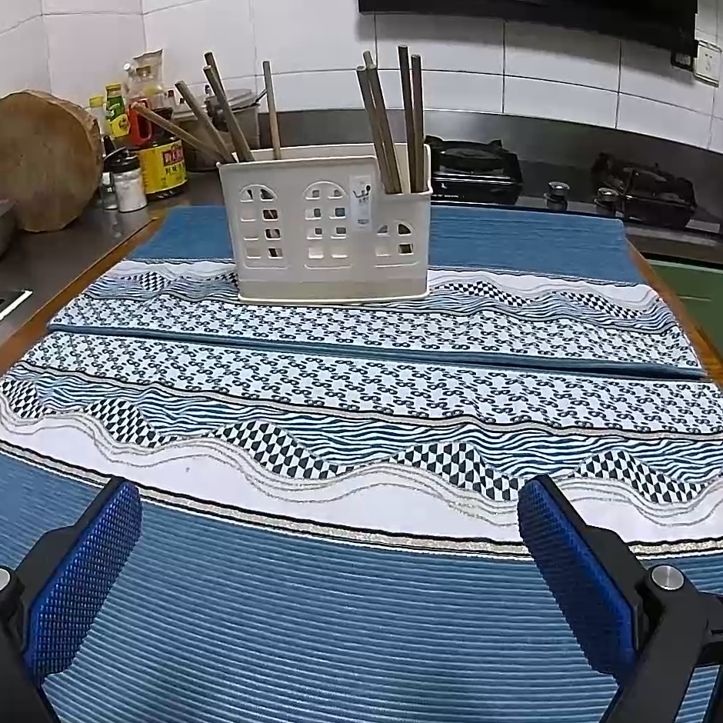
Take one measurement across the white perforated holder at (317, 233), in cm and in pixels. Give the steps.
Real size ≈ 18.7 cm
Edge pixels: (230, 229), (429, 219)
Apparent size = √((429 − 230)² + (229 − 219)²) = 199 px
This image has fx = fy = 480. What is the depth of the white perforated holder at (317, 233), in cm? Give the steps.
Distance from the camera = focal length × real size / apparent size = 480 × 18.7 / 199 = 45.1 cm
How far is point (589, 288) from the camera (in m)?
0.461
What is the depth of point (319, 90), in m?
1.122
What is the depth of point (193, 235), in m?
0.641
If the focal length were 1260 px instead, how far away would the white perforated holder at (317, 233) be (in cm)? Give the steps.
Distance from the camera = focal length × real size / apparent size = 1260 × 18.7 / 199 = 118.4 cm
